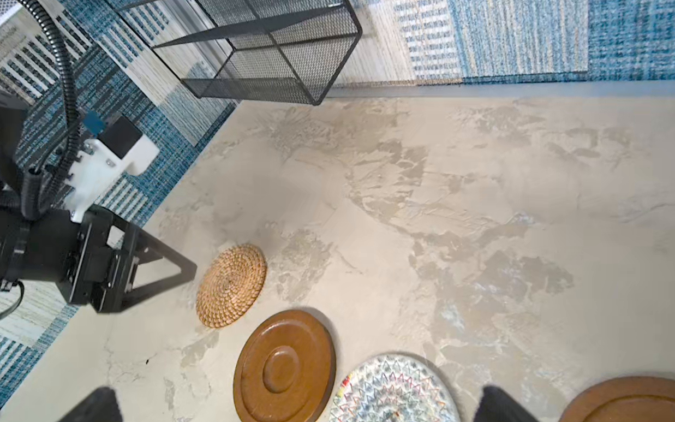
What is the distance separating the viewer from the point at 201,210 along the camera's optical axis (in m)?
0.598

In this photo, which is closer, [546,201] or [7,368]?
[546,201]

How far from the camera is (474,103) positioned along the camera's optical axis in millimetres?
449

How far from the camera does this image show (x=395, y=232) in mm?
396

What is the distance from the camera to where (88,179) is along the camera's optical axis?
0.285 m

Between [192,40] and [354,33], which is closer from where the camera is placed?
[354,33]

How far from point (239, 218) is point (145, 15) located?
17.37 inches

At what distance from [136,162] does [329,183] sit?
24.4 centimetres

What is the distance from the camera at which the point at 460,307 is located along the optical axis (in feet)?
1.057

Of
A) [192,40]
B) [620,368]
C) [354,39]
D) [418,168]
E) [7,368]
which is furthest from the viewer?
[7,368]

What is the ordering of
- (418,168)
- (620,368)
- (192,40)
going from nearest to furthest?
(620,368), (418,168), (192,40)

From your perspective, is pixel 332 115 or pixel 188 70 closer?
pixel 332 115

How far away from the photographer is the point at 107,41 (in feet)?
2.045

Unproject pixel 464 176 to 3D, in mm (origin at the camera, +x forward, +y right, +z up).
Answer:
(397, 128, 34)

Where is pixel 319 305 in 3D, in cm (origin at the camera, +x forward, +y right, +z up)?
(38.6, -2.1, -9.2)

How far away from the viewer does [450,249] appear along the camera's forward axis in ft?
1.168

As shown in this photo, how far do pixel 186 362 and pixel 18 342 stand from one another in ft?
1.437

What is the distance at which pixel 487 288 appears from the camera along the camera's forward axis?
32.2cm

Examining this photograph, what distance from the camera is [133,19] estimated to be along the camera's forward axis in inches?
25.52

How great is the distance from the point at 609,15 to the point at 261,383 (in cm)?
46.0

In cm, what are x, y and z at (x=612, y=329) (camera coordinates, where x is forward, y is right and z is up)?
(27.2, 18.3, -7.4)

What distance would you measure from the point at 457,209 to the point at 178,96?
621 mm

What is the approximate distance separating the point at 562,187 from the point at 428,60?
247 millimetres
